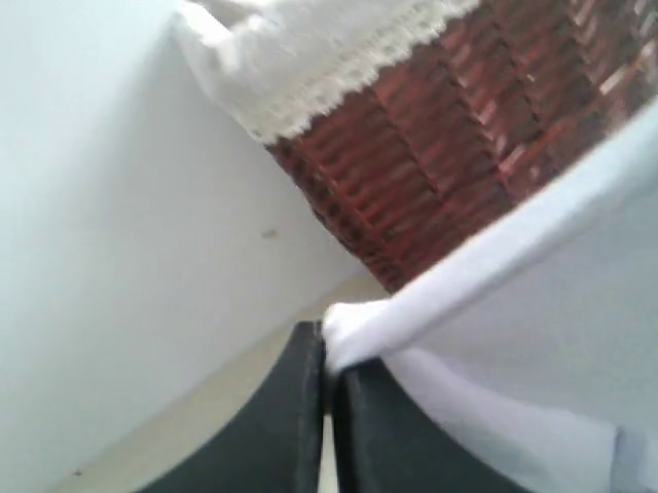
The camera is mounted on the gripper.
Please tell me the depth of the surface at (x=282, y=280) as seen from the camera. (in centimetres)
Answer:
Approximately 64.3 cm.
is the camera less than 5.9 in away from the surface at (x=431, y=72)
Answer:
No.
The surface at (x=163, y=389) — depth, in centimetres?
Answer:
Approximately 67.6 cm.
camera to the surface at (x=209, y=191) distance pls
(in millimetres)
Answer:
Approximately 561 mm.
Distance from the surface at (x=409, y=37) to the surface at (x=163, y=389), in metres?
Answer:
Approximately 0.584 m.
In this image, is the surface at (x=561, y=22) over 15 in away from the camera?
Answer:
No.
